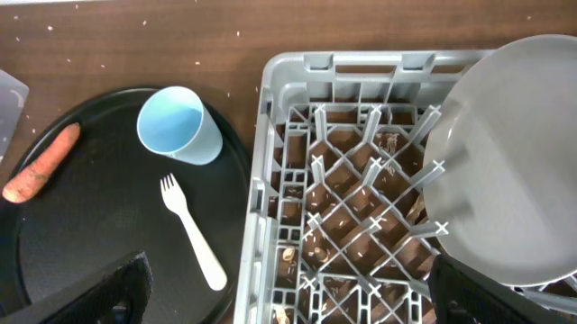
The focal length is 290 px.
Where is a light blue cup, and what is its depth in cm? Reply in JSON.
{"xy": [177, 130], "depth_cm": 35.6}
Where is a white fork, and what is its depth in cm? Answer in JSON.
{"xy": [173, 194], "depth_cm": 36.6}
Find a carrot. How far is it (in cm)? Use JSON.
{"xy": [22, 187], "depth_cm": 38.3}
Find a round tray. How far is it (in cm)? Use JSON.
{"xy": [96, 216], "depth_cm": 38.4}
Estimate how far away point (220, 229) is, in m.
0.354
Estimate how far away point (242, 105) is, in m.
0.405
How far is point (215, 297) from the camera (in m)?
0.332
